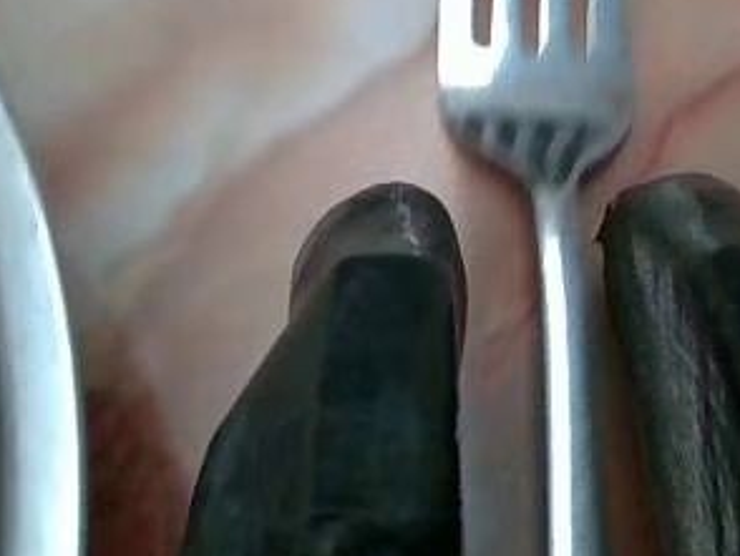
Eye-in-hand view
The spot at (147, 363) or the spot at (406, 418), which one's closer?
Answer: The spot at (406, 418) is closest.
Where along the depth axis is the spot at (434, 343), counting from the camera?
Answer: The spot at (434, 343) sits about 7.2 centimeters away.
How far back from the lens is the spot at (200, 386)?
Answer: 10.5 centimeters or so.
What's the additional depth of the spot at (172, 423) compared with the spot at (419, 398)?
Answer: About 3.6 centimeters.
